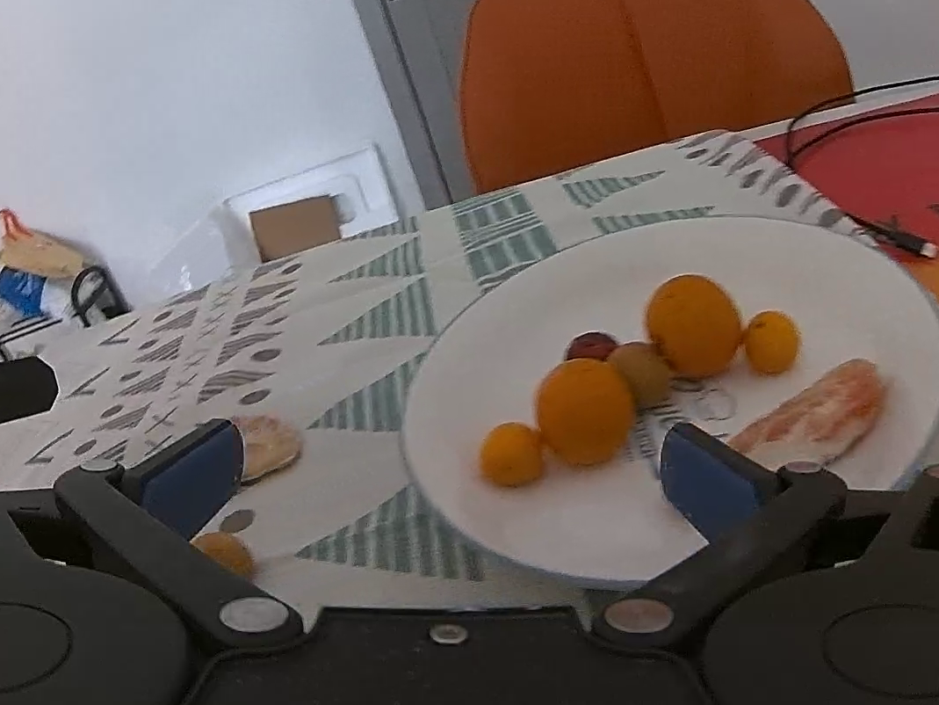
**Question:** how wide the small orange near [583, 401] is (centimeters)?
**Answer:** 3.7 cm

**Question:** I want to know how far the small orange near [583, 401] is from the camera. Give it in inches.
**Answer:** 8.9 in

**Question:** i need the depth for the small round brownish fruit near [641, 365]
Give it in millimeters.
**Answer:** 242 mm

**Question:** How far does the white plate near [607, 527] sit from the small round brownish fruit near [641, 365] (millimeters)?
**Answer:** 66 mm

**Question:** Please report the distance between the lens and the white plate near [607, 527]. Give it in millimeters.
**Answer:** 205 mm

